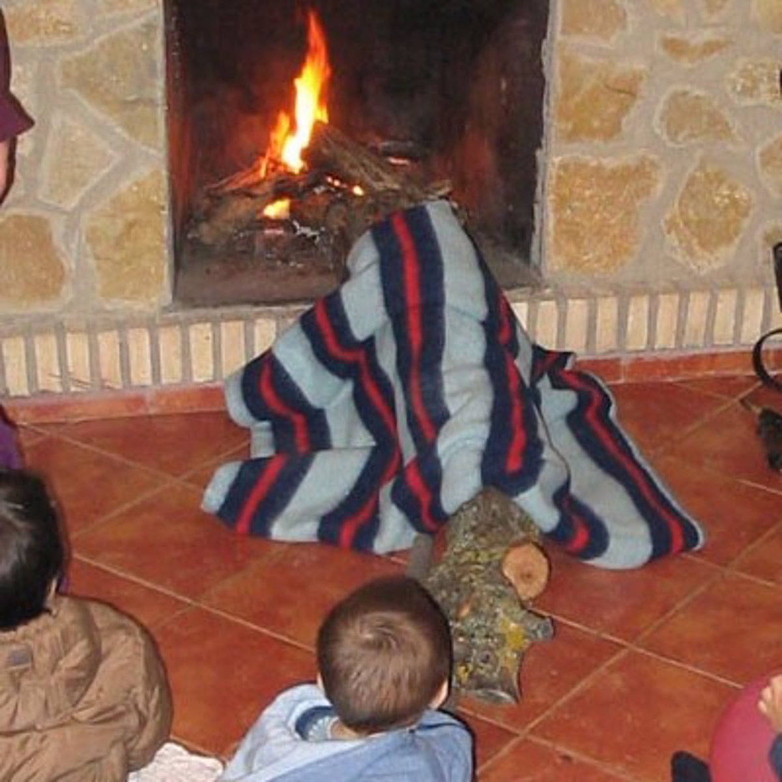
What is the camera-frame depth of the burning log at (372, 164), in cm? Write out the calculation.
Edges: (309, 141), (424, 197)
True size across the view ≈ 23.2 cm
Size in the image = sqrt((424 - 309)^2 + (197 - 141)^2) = 128 px
Focal length ≈ 2610 px
Distance from the camera = focal length * true size / size in the image = 2610 * 23.2 / 128 = 473.1 cm
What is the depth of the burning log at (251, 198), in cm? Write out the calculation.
Edges: (190, 234), (316, 177)
True size across the view ≈ 25.2 cm
Size in the image = sqrt((316 - 190)^2 + (234 - 177)^2) = 138 px
Distance from the camera = focal length * true size / size in the image = 2610 * 25.2 / 138 = 476.6 cm
